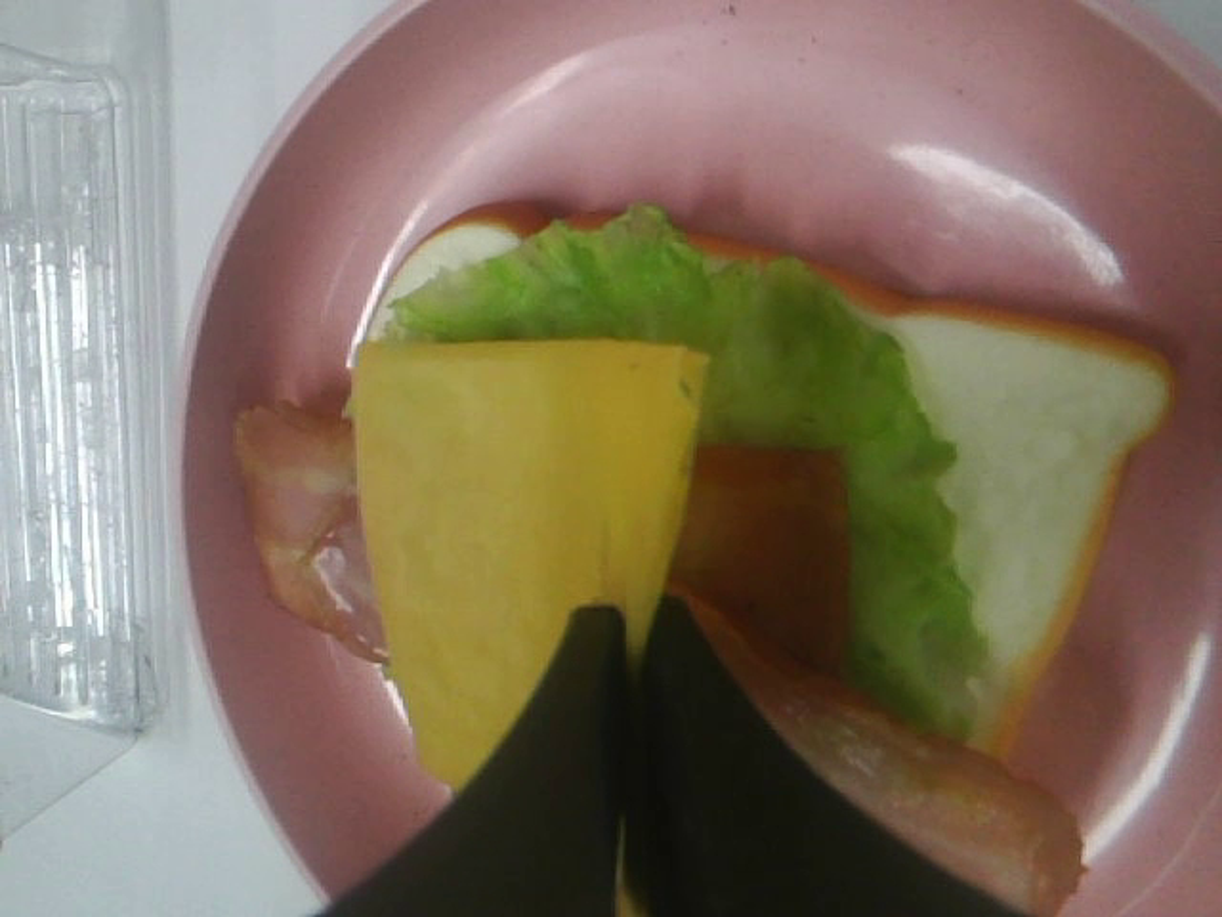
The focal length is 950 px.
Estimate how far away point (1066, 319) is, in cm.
14.1
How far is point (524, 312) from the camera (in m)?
0.158
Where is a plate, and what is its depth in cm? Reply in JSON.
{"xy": [1016, 153], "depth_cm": 13.9}
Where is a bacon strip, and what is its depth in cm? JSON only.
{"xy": [294, 453], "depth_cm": 18.0}
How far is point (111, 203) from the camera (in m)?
0.229
